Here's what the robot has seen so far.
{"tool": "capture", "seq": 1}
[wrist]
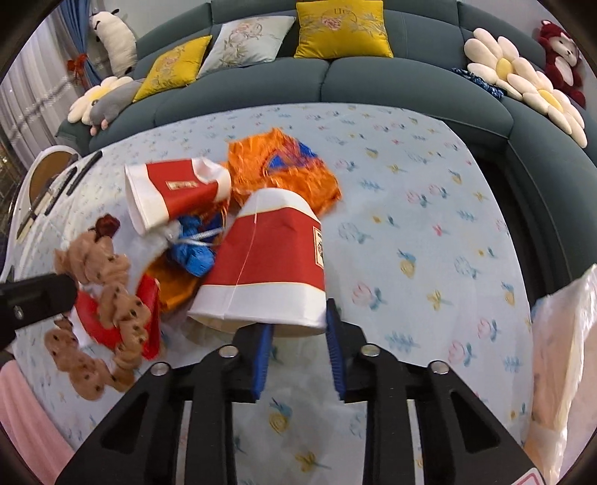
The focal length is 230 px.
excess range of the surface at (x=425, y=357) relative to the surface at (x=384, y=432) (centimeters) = 7.7
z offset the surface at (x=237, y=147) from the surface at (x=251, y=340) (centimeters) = 13.9
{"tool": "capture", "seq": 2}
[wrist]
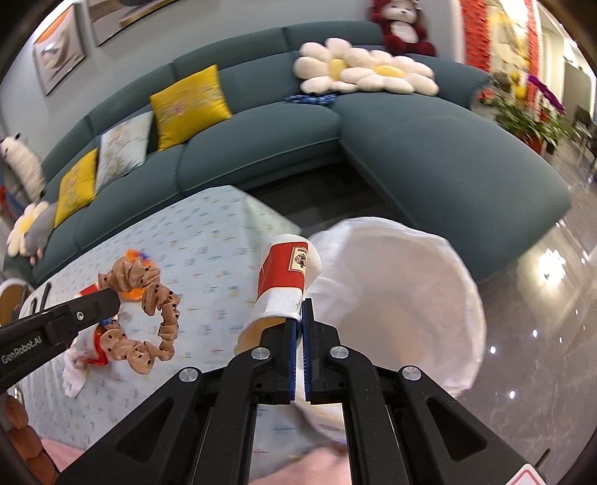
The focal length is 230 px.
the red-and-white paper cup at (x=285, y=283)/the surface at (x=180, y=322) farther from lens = surface at (x=180, y=322)
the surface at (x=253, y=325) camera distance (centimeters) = 10.9
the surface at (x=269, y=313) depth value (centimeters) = 10.5
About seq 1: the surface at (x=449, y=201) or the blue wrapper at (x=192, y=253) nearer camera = blue wrapper at (x=192, y=253)
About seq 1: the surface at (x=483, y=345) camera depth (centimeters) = 11.3
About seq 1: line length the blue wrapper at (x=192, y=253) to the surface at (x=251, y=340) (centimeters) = 8.4
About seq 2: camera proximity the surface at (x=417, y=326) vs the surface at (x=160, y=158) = surface at (x=417, y=326)
